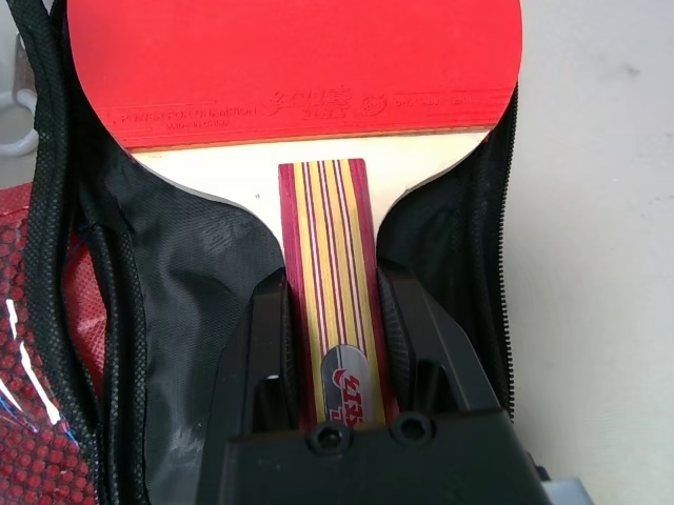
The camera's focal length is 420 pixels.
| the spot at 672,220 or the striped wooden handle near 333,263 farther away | the spot at 672,220 |
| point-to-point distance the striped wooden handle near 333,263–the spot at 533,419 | 8.4 cm |
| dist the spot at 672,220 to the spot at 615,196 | 2.0 cm |
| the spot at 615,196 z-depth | 14.0 cm |
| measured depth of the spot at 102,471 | 11.7 cm |
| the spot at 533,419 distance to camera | 12.8 cm |
